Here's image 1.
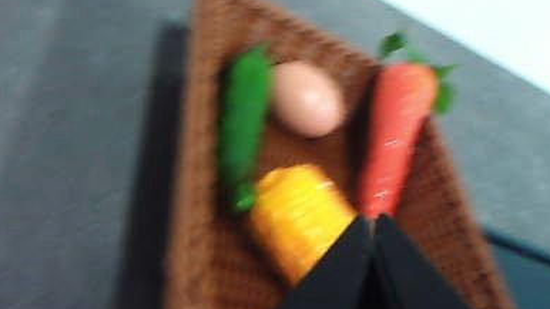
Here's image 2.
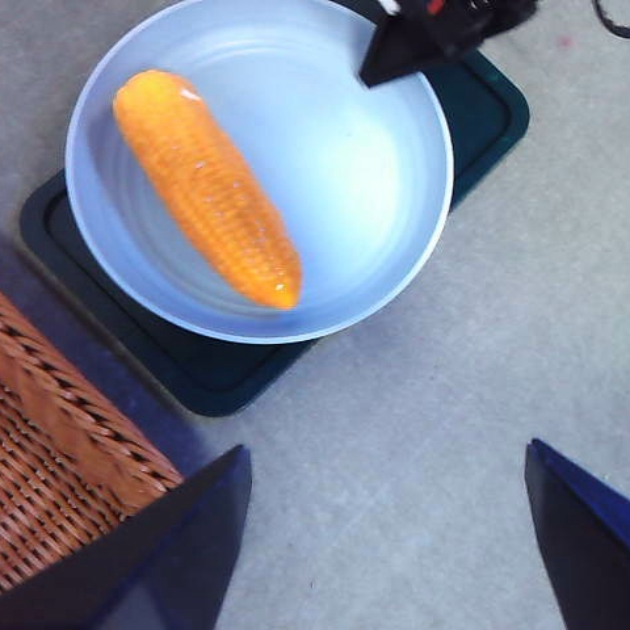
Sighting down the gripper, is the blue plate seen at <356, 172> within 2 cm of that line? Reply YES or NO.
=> NO
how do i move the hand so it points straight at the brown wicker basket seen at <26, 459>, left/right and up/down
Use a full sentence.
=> To center the brown wicker basket seen at <26, 459> on the tool axis, the gripper moves 18.3 cm left and 10.1 cm down.
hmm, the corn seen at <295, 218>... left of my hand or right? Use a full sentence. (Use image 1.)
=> Relative to my fingers, the corn seen at <295, 218> is on my left.
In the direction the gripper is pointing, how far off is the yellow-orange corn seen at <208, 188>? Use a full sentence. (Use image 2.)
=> Along the gripper's pointing direction, the yellow-orange corn seen at <208, 188> lies ahead of the fingertips by 19.4 cm.
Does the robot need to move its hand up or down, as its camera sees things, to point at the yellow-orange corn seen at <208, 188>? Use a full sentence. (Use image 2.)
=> In the camera picture, the jaws need to travel toward the yellow-orange corn seen at <208, 188> by going up.
